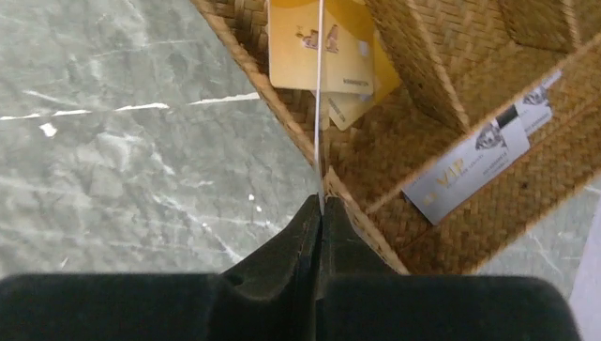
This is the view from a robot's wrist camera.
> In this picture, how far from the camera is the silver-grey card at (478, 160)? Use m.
The camera is 0.307 meters from the silver-grey card at (478, 160).
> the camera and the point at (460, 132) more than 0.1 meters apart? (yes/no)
Yes
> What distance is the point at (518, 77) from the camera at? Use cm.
24.4 centimeters or so.
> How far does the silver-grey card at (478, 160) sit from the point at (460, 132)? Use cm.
Approximately 8.5 centimeters.
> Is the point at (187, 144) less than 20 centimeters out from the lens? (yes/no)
No
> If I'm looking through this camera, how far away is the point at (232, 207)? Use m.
Approximately 0.282 meters.
